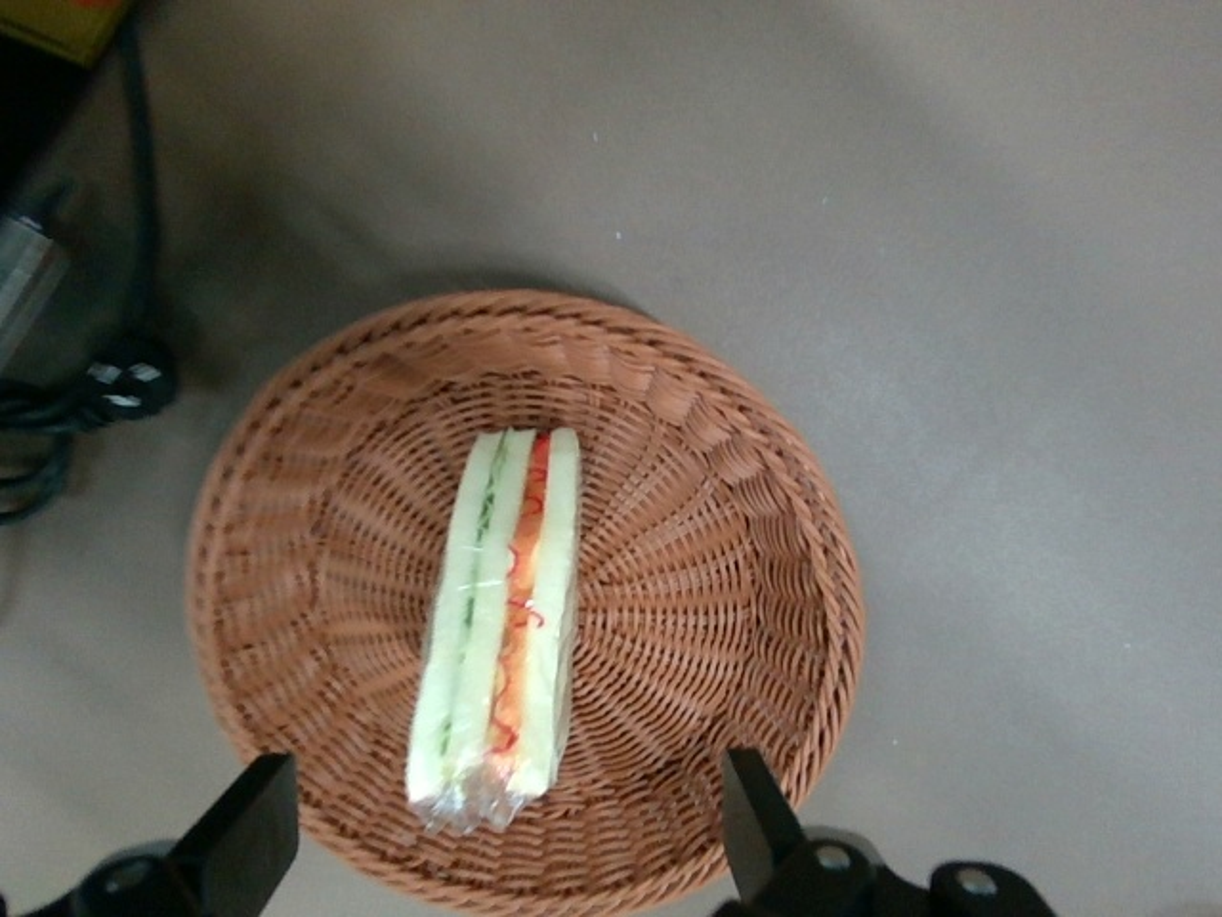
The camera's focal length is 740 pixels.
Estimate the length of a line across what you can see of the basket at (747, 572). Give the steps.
Physical size ~ 28.8 cm
Edges: (188, 603), (862, 603)
Size in pixels = 862 - 188 = 674 px
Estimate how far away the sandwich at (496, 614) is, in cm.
29.2
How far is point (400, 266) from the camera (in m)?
0.342
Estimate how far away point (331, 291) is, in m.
0.346
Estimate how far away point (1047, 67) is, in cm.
31.1
